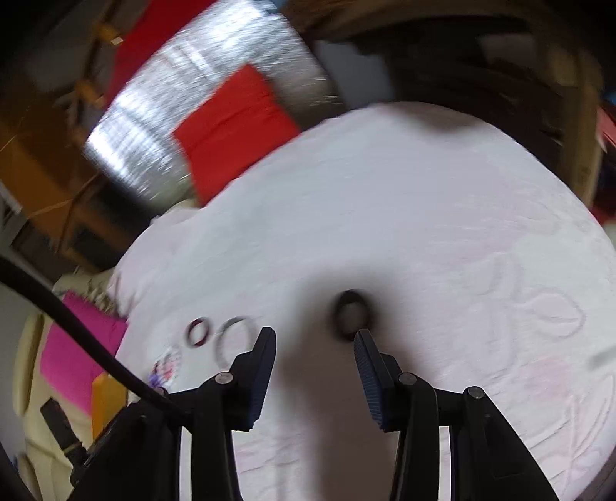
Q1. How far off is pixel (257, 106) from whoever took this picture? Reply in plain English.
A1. Pixel (257, 106) has a depth from the camera of 60.5 centimetres.

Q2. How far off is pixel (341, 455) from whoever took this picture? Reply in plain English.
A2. Pixel (341, 455) has a depth from the camera of 14.1 centimetres.

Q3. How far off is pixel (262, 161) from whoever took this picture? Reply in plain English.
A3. Pixel (262, 161) has a depth from the camera of 55.9 centimetres.

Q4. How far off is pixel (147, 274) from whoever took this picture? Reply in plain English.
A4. Pixel (147, 274) has a depth from the camera of 58.9 centimetres.

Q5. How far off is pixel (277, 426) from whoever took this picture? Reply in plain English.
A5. Pixel (277, 426) has a depth from the camera of 18.0 centimetres.

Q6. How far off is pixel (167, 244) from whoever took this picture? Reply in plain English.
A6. Pixel (167, 244) has a depth from the camera of 58.0 centimetres.

